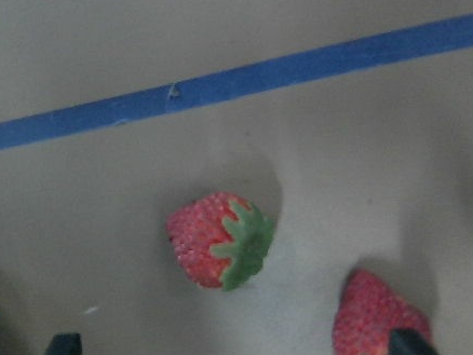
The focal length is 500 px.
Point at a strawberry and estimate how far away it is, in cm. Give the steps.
Position in the image: (219, 235)
Endpoints: (180, 266), (261, 212)
Apparent size = √((261 - 180)² + (266 - 212)²) = 97 px
Actual size ≈ 3.2 cm
Depth = focal length × actual size / apparent size = 500 × 3.2 / 97 = 16.5 cm
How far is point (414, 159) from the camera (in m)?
0.166
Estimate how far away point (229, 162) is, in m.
0.176
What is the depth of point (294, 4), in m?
0.163
